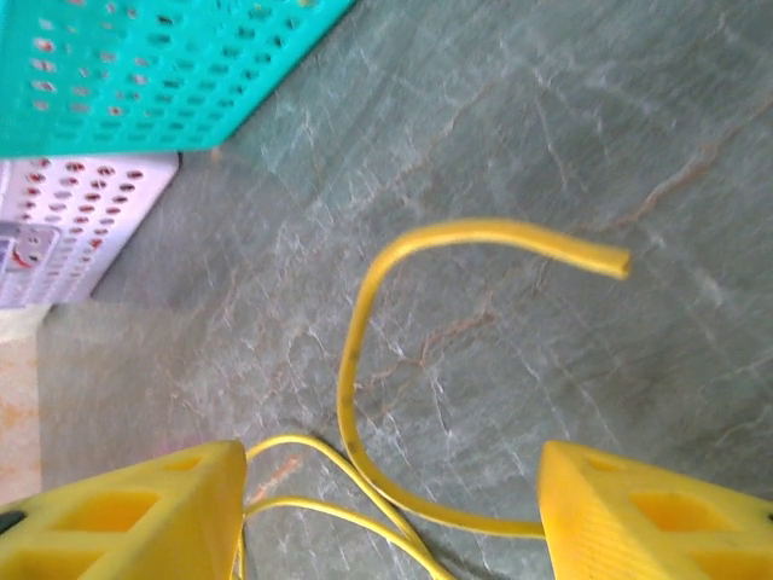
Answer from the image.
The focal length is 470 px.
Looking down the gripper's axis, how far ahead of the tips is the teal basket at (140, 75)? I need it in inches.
4.3 in

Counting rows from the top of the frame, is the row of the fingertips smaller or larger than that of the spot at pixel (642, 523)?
smaller

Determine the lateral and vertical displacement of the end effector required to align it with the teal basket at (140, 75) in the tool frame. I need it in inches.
3.5 in to the left, then 2.6 in up

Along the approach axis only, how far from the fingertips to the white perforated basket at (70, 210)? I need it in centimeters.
21.0 cm

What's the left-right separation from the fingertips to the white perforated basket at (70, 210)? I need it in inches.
7.8 in to the left

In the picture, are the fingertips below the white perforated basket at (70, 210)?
yes

